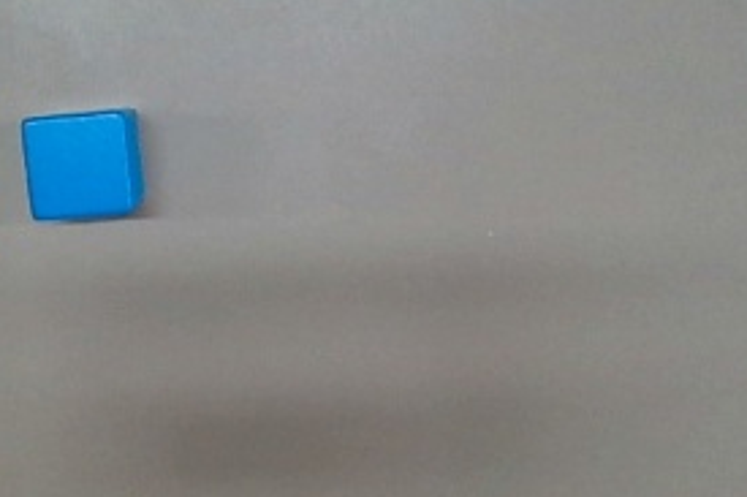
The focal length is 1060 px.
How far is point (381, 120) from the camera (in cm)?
54.7
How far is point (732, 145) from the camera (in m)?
0.55
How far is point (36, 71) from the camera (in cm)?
54.5
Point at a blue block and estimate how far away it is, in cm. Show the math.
Position in the image: (85, 167)
Edges: (26, 172), (142, 161)
Apparent size = sqrt((142 - 26)^2 + (172 - 161)^2) = 117 px
Real size: about 5.6 cm
Depth = focal length * real size / apparent size = 1060 * 5.6 / 117 = 50.7 cm
